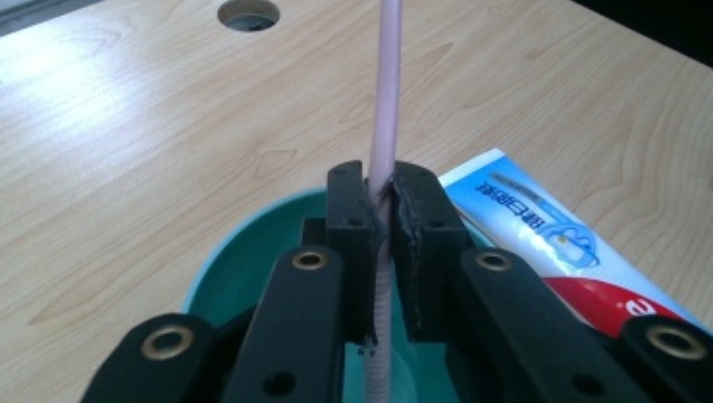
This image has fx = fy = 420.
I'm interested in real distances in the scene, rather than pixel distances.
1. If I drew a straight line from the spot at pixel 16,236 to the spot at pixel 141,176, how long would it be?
0.065 m
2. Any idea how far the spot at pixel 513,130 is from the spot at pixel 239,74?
0.192 m
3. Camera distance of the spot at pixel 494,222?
0.219 m
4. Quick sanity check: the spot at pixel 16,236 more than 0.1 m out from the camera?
yes
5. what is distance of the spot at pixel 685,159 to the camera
0.290 m
